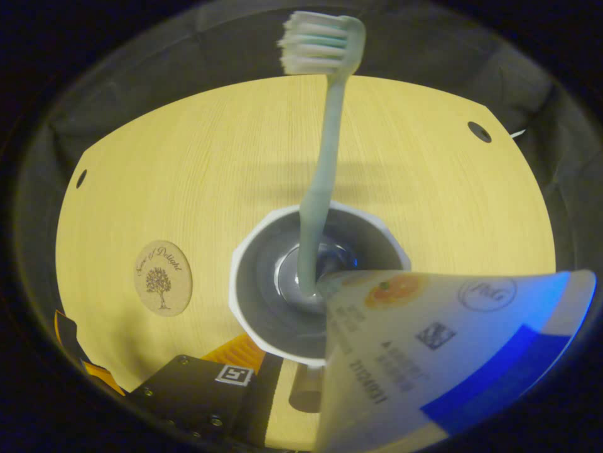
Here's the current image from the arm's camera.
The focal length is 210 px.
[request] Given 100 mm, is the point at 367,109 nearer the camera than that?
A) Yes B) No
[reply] B
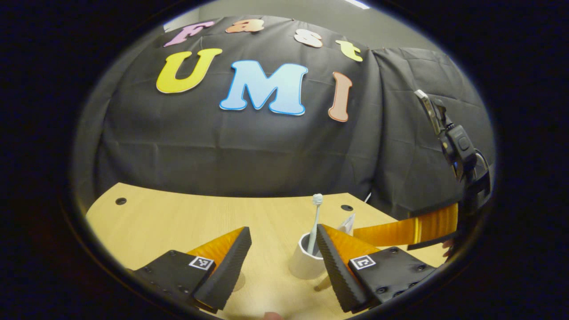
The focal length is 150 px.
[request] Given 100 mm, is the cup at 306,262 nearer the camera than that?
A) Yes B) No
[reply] B
